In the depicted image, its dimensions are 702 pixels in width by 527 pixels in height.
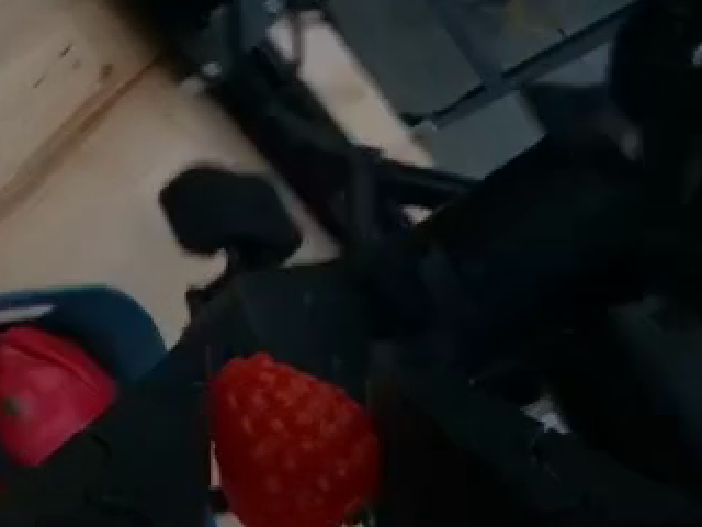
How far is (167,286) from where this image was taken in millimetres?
373

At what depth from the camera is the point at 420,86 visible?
8.770 feet

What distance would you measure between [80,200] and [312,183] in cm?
17.8

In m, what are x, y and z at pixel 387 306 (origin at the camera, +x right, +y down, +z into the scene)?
(0.011, 0.014, 0.232)

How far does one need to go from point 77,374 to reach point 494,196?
16.3 centimetres

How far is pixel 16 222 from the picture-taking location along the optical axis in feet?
1.022

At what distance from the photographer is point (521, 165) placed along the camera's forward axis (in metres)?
0.236

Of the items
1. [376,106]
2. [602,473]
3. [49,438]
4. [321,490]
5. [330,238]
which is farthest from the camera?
[376,106]

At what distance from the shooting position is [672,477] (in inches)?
7.30

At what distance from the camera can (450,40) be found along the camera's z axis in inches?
105.76

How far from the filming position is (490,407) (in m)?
0.085

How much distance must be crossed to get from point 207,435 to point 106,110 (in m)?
0.332

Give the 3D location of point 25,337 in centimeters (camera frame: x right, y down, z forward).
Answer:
(-12.5, 2.9, 25.8)

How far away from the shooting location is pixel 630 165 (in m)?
0.215

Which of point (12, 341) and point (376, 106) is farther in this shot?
point (376, 106)

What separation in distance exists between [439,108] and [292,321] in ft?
8.270

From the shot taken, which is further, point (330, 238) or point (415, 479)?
point (330, 238)

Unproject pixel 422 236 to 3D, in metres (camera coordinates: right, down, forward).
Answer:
(0.022, -0.009, 0.238)

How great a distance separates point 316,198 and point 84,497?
17.19 inches

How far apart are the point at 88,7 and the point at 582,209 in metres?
0.316

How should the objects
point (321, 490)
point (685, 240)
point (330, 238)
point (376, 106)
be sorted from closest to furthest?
point (321, 490) < point (685, 240) < point (330, 238) < point (376, 106)

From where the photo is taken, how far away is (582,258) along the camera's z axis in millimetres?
221

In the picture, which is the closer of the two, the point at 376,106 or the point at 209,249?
the point at 209,249
